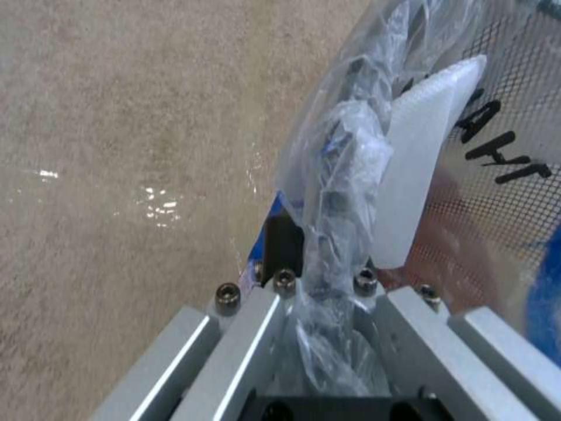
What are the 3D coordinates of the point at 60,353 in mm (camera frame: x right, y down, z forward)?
(-249, 125, 322)

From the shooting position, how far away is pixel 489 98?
0.158 meters

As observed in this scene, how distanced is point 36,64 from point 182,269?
0.329 metres

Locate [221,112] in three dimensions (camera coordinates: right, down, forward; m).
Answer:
(-0.098, -0.119, 0.478)

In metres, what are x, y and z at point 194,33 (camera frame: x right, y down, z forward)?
(-0.155, -0.239, 0.522)

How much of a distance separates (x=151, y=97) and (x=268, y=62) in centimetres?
21.5

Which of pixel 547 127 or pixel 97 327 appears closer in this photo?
pixel 547 127

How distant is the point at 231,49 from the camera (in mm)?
528

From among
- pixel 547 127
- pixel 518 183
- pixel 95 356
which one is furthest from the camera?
pixel 95 356

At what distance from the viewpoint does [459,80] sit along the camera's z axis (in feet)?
0.370

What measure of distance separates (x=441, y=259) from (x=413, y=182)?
0.113 meters

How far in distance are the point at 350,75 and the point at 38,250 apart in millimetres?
413

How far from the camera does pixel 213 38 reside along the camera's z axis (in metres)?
0.528

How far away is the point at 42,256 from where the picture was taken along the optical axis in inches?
13.77

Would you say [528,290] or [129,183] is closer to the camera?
[528,290]

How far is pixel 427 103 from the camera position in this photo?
0.113m

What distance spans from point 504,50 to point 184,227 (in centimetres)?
36.6

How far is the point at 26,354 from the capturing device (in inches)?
12.42

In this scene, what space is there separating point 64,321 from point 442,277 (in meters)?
0.399

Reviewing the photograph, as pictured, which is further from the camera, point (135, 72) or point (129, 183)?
point (135, 72)

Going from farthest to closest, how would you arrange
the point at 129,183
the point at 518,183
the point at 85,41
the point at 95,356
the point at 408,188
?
the point at 85,41 → the point at 129,183 → the point at 95,356 → the point at 518,183 → the point at 408,188

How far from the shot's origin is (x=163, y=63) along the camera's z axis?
0.484 m

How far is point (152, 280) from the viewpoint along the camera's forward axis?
0.370 m
